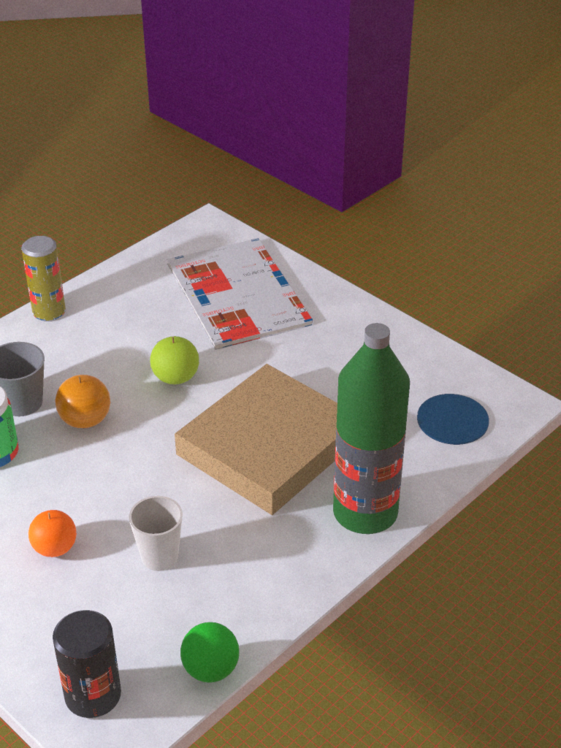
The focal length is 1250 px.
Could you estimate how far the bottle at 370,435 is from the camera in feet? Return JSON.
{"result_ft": 5}

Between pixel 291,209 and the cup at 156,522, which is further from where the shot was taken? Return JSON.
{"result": "pixel 291,209"}

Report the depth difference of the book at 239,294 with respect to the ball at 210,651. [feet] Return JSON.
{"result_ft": 2}

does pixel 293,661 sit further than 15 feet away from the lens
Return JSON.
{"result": false}

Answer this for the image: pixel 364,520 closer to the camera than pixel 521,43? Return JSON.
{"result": true}

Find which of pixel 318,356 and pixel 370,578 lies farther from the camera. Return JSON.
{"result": "pixel 318,356"}

